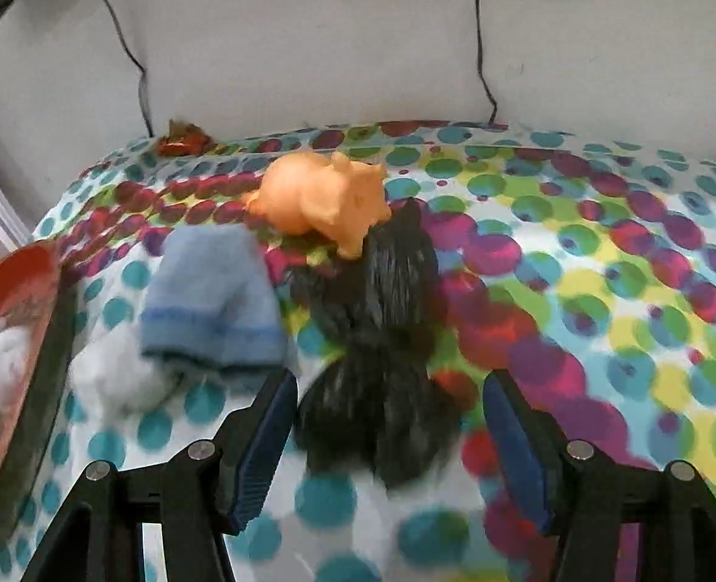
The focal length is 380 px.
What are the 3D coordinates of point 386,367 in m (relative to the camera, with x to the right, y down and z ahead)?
(0.009, 0.026, 0.125)

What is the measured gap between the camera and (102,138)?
41.9 cm

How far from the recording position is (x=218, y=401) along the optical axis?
0.164 m

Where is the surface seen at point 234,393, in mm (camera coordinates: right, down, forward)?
(-58, 48, 166)

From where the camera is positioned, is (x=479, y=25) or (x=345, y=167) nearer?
(x=345, y=167)

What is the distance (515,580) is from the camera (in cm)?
9.0

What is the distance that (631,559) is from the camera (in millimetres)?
79

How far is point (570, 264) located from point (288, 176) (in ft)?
0.506

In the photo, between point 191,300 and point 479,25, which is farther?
point 479,25

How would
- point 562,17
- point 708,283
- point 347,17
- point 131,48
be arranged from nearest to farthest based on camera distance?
point 708,283 < point 562,17 < point 347,17 < point 131,48

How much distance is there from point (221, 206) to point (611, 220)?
265 mm

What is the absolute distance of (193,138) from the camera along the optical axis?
1.158ft

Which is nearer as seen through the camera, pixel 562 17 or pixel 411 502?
pixel 411 502

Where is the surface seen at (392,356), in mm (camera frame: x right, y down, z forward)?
(12, 23, 129)

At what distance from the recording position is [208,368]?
14.4 centimetres

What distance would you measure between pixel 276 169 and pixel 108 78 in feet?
1.131

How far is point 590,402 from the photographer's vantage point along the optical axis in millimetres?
123

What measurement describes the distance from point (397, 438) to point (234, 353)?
0.075 metres

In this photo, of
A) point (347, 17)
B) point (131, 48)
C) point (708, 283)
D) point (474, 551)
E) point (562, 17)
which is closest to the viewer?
point (474, 551)

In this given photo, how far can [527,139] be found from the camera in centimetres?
23.7

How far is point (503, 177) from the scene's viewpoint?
0.217m

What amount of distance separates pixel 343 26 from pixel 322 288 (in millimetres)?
207

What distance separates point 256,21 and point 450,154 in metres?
0.196
